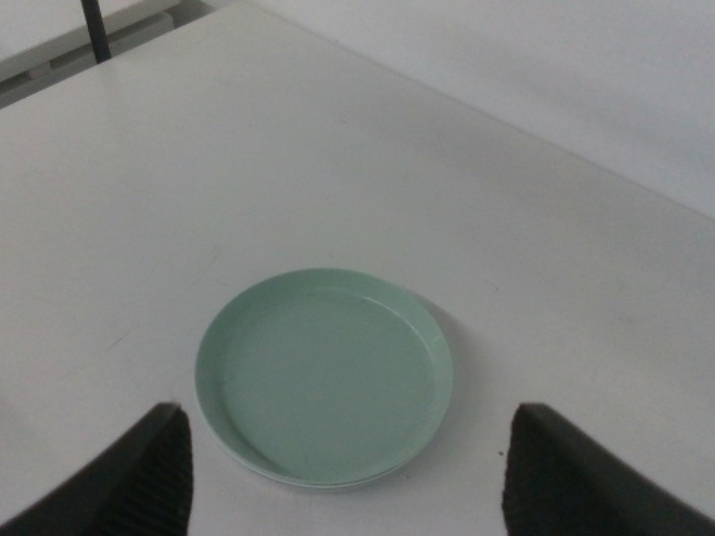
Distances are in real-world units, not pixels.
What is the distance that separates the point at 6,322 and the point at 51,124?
0.909 ft

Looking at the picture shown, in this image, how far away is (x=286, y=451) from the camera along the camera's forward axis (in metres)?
0.452

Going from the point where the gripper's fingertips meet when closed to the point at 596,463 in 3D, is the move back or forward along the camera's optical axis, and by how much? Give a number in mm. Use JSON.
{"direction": "back", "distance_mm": 24}

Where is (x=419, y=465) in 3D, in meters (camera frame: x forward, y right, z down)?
(0.454, 0.041, 0.132)

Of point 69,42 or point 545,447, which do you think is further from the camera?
point 69,42

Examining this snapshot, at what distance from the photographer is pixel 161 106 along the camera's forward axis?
0.737 m

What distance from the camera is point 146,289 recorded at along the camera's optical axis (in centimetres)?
55.0

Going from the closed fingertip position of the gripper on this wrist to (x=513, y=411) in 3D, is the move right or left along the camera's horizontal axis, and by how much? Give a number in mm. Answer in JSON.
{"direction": "right", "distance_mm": 111}

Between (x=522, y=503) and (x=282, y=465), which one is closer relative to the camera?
(x=522, y=503)

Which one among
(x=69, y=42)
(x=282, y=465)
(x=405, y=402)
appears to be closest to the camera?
(x=282, y=465)

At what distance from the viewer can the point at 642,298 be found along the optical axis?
566 millimetres

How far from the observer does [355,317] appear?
0.537 metres

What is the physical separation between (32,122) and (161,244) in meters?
0.255

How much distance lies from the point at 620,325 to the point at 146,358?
36.9 cm

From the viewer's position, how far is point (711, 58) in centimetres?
58.7

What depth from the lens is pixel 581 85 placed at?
2.216ft

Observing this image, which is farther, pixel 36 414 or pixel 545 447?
pixel 36 414

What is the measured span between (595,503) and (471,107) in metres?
0.706

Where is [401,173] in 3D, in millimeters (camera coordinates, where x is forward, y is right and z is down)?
(668, 43, -93)

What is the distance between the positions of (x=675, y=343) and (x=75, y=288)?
47.9 cm

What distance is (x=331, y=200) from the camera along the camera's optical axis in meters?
0.637

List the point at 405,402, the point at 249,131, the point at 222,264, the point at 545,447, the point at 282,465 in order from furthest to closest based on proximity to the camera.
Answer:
the point at 249,131 > the point at 222,264 > the point at 405,402 > the point at 282,465 > the point at 545,447

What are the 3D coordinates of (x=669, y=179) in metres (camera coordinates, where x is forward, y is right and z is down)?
(0.667, 0.295, -0.084)

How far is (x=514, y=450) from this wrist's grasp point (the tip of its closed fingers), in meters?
0.028

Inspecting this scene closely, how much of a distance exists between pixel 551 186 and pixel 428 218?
0.129 m

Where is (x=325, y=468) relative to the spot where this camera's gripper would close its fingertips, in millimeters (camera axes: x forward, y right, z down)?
(327, -20, 100)

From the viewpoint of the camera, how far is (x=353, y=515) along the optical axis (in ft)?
1.402
